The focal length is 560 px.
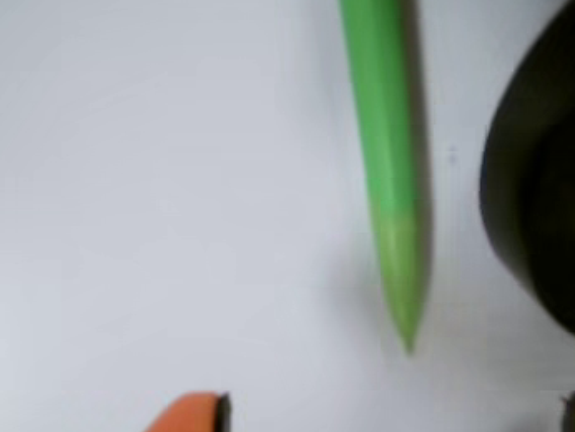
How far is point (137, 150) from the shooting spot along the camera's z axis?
0.276 ft

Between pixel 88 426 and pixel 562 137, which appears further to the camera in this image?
pixel 88 426

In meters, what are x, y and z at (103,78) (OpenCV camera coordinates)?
(-0.025, -0.018, 0.079)

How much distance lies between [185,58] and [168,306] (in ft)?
0.13

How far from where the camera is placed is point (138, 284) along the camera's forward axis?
3.68 inches

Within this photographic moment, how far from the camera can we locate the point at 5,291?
90mm

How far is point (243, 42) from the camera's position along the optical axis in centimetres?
8.0

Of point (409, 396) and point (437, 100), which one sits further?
point (409, 396)

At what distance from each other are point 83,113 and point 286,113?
0.03m

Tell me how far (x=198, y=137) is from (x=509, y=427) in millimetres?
97

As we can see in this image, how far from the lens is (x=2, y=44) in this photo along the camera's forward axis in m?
0.08

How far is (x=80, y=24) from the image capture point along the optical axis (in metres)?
0.08

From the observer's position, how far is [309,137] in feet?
0.29

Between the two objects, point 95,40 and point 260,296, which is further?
point 260,296

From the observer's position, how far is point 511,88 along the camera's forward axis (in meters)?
0.09

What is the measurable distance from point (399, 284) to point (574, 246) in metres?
0.03

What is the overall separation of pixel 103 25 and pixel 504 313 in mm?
87

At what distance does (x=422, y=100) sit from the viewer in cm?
8.9

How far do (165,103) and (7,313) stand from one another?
43 mm

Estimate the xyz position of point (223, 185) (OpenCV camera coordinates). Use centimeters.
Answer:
(-1.0, -0.5, 8.9)

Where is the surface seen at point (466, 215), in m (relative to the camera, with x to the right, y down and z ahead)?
(0.031, 0.000, 0.099)
